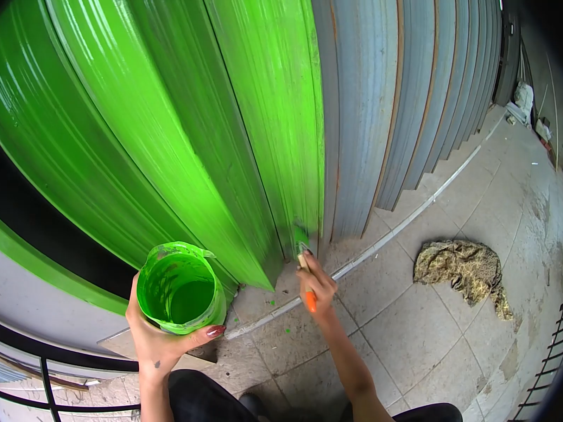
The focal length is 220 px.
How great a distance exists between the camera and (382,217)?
2.423ft

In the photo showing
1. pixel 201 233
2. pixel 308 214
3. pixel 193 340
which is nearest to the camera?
pixel 193 340

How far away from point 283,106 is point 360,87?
0.153m

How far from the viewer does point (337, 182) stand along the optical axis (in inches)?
18.77

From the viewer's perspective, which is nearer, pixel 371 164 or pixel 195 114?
pixel 195 114

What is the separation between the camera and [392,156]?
1.722ft

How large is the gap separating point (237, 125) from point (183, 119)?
0.111 meters

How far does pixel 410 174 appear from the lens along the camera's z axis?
2.173 feet

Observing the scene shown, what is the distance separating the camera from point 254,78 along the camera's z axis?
0.228m

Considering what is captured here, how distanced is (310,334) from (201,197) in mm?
522

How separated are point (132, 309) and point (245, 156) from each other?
0.842ft

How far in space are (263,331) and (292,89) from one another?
0.623 metres

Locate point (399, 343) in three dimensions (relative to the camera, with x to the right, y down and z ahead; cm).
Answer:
(37.5, 39.7, 50.2)

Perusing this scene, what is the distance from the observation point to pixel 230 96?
0.244m

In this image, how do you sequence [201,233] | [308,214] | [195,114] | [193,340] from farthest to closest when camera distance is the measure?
[308,214] > [201,233] > [195,114] > [193,340]

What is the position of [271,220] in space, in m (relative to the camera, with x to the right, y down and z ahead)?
(-0.022, 0.019, 0.467)

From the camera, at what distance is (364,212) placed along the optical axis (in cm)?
57.7

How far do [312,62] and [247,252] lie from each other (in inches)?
13.02

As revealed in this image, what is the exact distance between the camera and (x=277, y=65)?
0.676 ft

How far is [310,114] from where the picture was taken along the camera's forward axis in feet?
0.819

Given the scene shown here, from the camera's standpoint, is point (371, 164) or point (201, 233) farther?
point (371, 164)

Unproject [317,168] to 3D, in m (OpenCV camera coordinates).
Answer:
(0.054, -0.065, 0.321)
